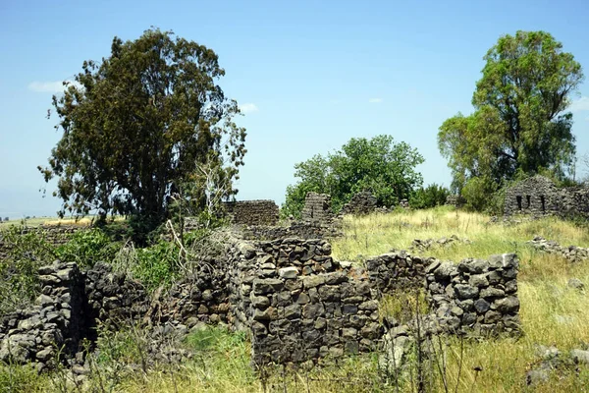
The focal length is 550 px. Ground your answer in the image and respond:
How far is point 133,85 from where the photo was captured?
2814 cm

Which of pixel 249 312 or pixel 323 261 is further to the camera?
pixel 323 261

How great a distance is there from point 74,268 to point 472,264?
7455 mm

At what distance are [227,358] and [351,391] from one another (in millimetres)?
2823

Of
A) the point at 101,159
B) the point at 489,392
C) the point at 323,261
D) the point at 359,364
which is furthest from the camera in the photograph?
the point at 101,159

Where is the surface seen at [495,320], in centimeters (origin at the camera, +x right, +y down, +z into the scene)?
(298, 184, 817)

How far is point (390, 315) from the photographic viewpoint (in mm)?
9516

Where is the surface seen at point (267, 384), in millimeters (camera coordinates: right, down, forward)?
(-335, 2330, 6824)

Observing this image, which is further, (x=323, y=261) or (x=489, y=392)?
(x=323, y=261)

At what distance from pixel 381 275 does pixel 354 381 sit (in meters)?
5.04

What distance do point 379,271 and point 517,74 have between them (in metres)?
31.3

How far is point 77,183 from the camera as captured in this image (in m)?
27.2

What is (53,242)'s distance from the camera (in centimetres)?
2122

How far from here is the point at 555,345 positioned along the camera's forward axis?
732 centimetres

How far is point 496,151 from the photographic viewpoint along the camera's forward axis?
127ft

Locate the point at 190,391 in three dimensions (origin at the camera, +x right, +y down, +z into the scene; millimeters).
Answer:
(-1260, 2371, 6699)

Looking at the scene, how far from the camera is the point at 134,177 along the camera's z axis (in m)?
28.2

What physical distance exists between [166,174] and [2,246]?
10.6 metres

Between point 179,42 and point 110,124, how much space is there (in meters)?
6.53

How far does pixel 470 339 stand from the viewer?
8.00 meters

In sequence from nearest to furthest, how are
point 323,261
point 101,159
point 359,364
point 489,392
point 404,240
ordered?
1. point 489,392
2. point 359,364
3. point 323,261
4. point 404,240
5. point 101,159

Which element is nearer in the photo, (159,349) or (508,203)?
(159,349)

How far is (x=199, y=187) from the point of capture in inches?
903
